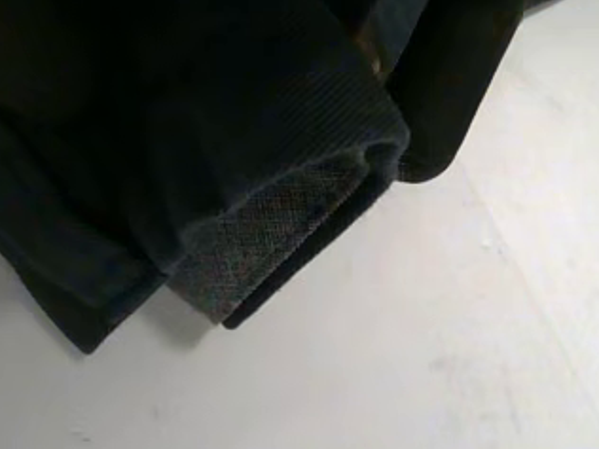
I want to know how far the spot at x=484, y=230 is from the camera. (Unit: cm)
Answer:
22.4
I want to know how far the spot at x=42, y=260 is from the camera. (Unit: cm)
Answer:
12.3
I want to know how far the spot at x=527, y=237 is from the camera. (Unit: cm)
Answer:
23.7
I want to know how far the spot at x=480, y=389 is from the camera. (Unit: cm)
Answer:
20.1
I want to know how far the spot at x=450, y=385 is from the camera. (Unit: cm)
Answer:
19.4
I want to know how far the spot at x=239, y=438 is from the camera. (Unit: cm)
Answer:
15.0
